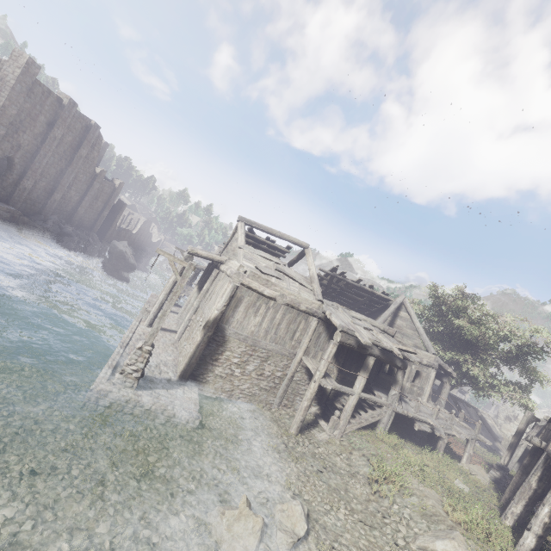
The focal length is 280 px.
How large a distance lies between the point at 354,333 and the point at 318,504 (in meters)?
6.46

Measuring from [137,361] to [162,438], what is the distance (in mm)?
2849

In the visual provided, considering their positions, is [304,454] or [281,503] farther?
[304,454]

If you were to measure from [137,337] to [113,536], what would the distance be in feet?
32.2

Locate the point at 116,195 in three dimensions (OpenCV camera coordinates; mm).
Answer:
(-24360, -12345, 42250)

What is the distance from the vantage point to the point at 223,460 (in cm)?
927

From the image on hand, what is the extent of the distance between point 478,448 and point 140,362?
105ft

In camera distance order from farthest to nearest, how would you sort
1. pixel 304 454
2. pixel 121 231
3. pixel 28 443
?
pixel 121 231, pixel 304 454, pixel 28 443

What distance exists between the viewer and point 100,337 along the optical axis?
14.9 meters

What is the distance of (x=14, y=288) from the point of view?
50.0 ft

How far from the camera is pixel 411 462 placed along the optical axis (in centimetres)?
1151

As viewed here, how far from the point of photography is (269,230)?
58.5 ft

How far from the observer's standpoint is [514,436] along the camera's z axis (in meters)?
16.6

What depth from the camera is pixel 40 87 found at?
24.7 meters

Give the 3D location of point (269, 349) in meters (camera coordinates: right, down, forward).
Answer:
(-0.33, 3.76, 13.91)

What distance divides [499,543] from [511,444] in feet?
34.8

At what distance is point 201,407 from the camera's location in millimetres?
12117

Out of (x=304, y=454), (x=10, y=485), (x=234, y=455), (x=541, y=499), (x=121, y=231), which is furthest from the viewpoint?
(x=121, y=231)

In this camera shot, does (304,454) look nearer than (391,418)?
Yes

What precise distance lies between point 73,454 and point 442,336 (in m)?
27.0

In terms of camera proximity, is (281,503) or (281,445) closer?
(281,503)

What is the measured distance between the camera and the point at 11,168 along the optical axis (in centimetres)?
2605

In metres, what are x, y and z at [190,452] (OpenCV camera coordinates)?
(-2.79, 5.82, 9.06)
